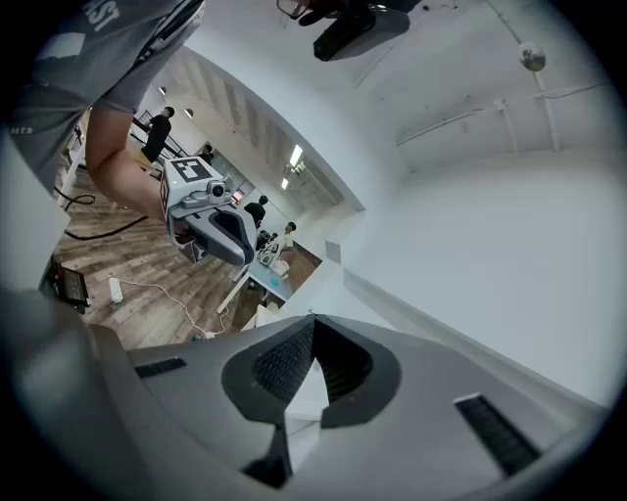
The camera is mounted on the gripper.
Find the distance between pixel (x=403, y=132) and the camera. Round it.
=> 1.5m
depth of pixel (x=340, y=229)
Round it.
=> 1.7m
how far is pixel (x=217, y=307) from pixel (x=403, y=132) in real life
Round it.
=> 3.4m
I want the one farther from the camera, pixel (x=217, y=307) or pixel (x=206, y=206).
=> pixel (x=217, y=307)
Say the depth of pixel (x=331, y=240). Round it.
=> 1.7m
Give me the direct distance from pixel (x=340, y=229) to pixel (x=246, y=311). Round it.
=> 2.0m
Along the viewing direction, how far away is pixel (x=414, y=315)? Round it.
=> 0.8m
